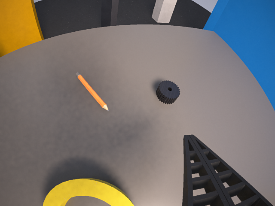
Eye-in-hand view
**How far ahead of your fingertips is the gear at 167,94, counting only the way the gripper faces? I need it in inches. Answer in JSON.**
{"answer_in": 3.8}

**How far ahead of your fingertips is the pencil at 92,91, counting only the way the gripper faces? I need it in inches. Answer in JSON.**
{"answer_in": 3.5}

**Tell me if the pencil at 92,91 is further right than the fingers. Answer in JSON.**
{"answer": false}

